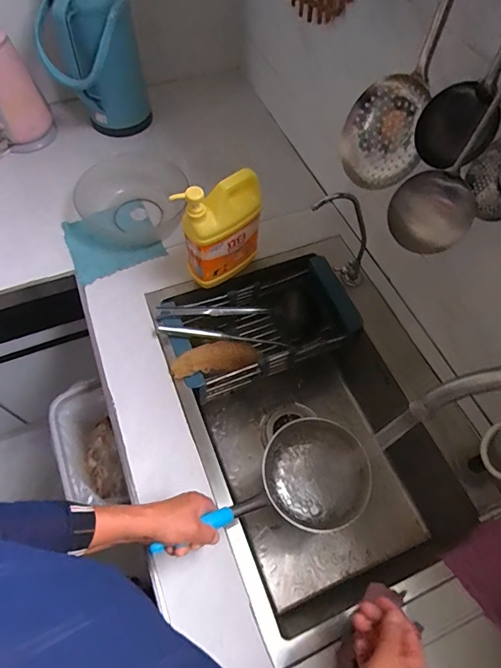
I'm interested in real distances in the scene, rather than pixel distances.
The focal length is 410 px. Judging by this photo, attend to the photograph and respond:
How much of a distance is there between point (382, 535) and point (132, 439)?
51.2 centimetres

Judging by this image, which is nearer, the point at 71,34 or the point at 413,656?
the point at 413,656

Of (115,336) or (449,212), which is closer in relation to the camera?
(449,212)

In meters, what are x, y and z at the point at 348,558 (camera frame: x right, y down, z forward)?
(0.184, 0.423, 0.782)

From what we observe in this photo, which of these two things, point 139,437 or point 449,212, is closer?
point 449,212

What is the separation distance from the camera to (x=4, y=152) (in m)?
1.030

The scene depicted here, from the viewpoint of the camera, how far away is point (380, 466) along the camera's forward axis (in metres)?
0.850

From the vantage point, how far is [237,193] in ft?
2.282

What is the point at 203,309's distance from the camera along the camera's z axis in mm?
839

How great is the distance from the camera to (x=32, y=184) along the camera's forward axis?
102.6 cm

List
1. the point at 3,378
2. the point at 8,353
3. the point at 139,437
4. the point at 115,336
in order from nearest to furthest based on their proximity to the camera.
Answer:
the point at 139,437
the point at 115,336
the point at 8,353
the point at 3,378

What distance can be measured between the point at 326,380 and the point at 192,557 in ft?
1.652

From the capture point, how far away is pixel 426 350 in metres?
0.862

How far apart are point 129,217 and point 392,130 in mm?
591

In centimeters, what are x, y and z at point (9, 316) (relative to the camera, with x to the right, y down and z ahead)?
(-52.5, -3.8, 90.3)

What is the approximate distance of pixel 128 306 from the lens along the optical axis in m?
0.814

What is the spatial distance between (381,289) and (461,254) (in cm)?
15.8

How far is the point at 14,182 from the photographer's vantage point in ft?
3.364

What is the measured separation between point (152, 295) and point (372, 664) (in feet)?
2.183

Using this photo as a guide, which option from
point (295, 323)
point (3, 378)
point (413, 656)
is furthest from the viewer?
point (3, 378)

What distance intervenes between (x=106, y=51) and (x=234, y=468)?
90.8 cm

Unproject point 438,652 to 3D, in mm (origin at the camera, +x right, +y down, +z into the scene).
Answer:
(256, 434, 564)

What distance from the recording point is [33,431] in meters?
1.345
